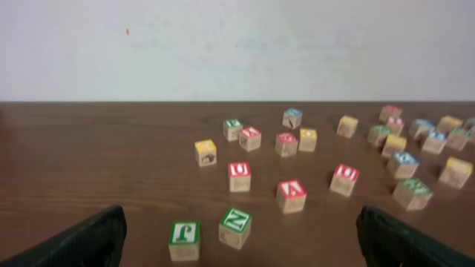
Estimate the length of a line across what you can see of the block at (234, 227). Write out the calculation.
Real size ≈ 4.2 cm
Edges: (226, 244), (243, 211)
Size in pixels = √((243 − 226)² + (244 − 211)²) = 37 px
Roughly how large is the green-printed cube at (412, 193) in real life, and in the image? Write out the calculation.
Real size ≈ 4.3 cm
Edges: (402, 206), (422, 182)
Size in pixels = √((422 − 402)² + (206 − 182)²) = 31 px
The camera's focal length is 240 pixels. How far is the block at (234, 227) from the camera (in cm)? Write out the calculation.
Depth = focal length × real size / size in pixels = 240 × 4.2 / 37 = 27.2 cm
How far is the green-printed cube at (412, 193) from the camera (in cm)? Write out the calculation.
Depth = focal length × real size / size in pixels = 240 × 4.3 / 31 = 33.3 cm
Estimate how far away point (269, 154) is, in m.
0.437
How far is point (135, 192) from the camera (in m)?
0.349
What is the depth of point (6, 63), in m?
0.557
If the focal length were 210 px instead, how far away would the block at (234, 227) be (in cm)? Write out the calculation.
Depth = focal length × real size / size in pixels = 210 × 4.2 / 37 = 23.8 cm
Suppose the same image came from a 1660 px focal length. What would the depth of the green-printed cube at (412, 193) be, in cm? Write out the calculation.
Depth = focal length × real size / size in pixels = 1660 × 4.3 / 31 = 230.3 cm
